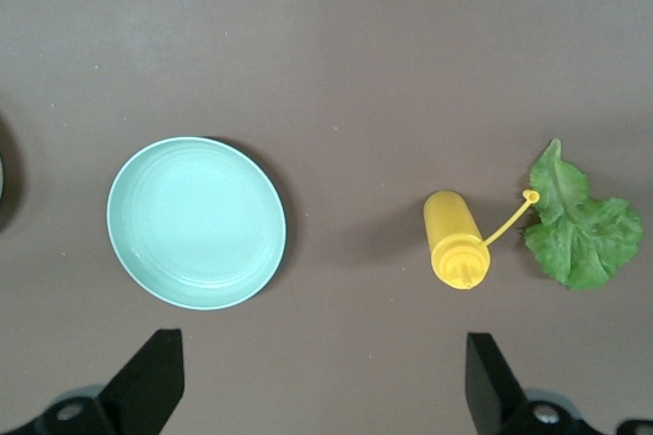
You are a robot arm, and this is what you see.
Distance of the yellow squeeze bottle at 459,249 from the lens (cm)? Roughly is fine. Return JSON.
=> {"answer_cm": 38}
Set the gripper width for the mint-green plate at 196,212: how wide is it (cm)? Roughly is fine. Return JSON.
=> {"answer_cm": 20}
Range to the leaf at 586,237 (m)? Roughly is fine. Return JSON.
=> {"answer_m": 0.52}
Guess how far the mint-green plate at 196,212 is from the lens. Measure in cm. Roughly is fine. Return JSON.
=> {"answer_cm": 54}
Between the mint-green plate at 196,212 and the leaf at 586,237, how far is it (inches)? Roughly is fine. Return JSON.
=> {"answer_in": 17}
